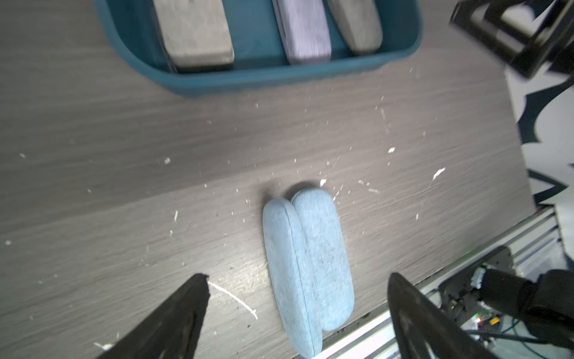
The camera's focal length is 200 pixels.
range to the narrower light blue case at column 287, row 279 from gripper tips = 0.125 metres.
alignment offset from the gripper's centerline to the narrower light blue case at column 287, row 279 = 0.003 metres to the left and 0.098 metres down.
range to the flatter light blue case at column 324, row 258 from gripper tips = 0.157 metres.
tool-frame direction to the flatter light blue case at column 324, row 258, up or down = Down.
